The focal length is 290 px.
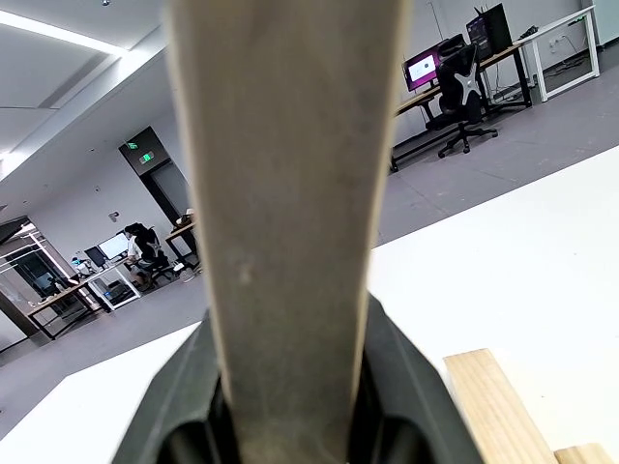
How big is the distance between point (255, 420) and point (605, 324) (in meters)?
0.275

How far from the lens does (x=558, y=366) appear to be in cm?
20.4

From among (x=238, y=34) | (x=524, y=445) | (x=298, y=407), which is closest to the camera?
(x=238, y=34)

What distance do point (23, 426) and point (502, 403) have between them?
854 millimetres

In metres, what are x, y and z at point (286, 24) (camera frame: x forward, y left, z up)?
(0.037, 0.002, 0.030)

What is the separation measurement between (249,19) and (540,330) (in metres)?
0.289

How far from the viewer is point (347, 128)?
4.1cm

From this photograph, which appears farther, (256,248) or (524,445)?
(524,445)

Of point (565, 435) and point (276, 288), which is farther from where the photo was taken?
point (565, 435)

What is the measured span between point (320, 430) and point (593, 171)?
1.556 feet

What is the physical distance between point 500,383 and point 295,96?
0.240 m

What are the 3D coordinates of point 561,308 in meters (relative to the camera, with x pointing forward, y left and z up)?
(0.237, -0.209, -0.041)

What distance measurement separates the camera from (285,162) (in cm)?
4.3

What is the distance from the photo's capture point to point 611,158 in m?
0.355

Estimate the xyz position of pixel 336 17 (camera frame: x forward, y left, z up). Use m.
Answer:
(0.037, -0.004, 0.030)

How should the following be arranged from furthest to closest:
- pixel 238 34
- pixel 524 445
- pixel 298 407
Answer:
pixel 524 445, pixel 298 407, pixel 238 34

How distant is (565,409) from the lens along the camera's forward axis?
18.2cm

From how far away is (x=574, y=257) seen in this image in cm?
27.0

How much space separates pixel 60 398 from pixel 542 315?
829 mm

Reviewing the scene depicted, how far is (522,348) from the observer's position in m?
0.227

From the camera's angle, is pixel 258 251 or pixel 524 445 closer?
pixel 258 251

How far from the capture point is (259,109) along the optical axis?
0.040 meters

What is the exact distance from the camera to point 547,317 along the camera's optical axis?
0.778 feet
